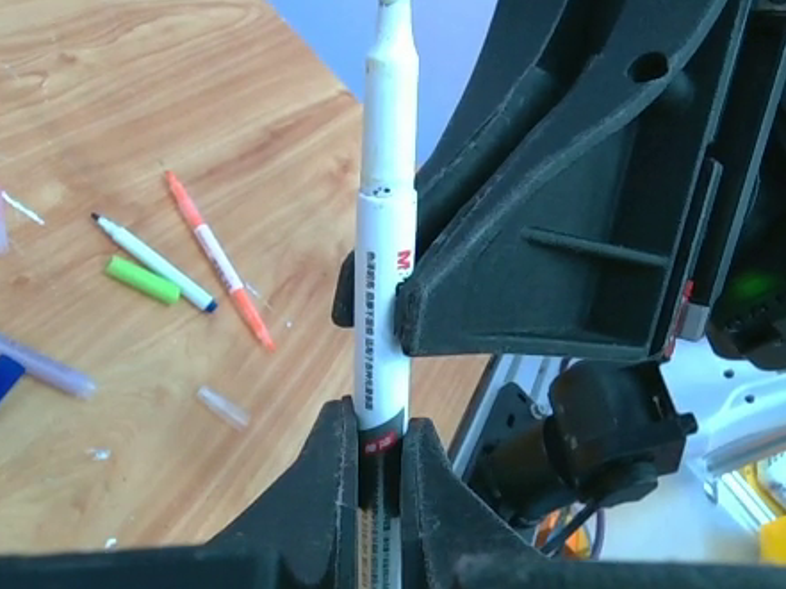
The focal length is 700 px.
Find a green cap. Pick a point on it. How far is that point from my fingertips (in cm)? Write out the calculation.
Where the fingertips would meet: at (383, 425), depth: about 14.9 cm
Green cap: at (141, 281), depth: about 39.2 cm
Ahead = object depth - fingertip depth = 39.2 - 14.9 = 24.3 cm
Right of the fingertips: about -13.8 cm
Down from the fingertips: about -5.1 cm
Straight-line distance = sqrt(ahead^2 + right^2 + down^2) = sqrt(24.3^2 + (-13.8)^2 + (-5.1)^2) = 28.4 cm
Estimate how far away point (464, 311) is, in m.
0.126
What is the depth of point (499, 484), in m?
0.492
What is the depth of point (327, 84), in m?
0.651
